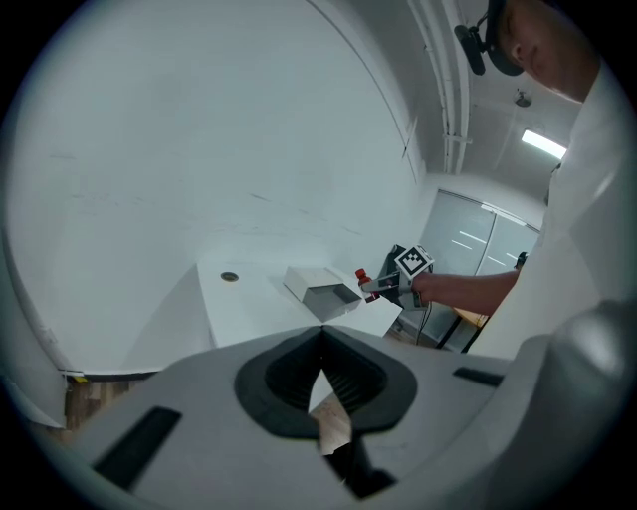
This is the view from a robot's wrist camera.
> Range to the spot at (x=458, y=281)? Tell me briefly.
Somewhere near 25.1 centimeters.
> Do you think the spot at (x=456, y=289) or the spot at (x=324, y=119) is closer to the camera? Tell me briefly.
The spot at (x=456, y=289), it seems.
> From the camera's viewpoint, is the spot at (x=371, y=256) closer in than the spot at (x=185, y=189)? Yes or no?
No
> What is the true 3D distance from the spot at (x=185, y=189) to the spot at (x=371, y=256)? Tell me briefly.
Straight line: 160.6 centimeters.
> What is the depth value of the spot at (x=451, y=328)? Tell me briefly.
Around 154.3 centimeters.
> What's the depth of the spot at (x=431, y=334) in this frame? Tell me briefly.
Close to 195.1 centimeters.
